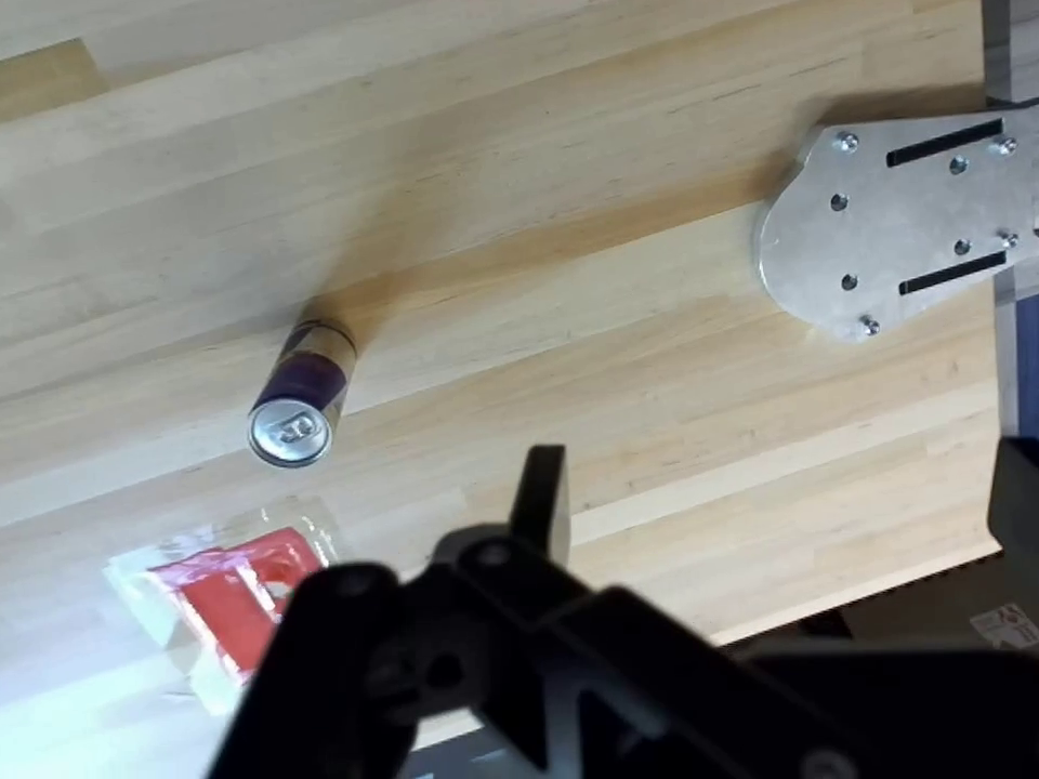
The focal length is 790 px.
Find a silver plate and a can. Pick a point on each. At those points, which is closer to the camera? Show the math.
Silver plate: at (866, 223), depth: about 63.8 cm
Can: at (293, 418), depth: about 49.5 cm
Compare the depths: 49.5 < 63.8
Closer to the camera: can
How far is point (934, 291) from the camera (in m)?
0.679
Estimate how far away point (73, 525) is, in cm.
64.4
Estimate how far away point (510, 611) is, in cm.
10.4
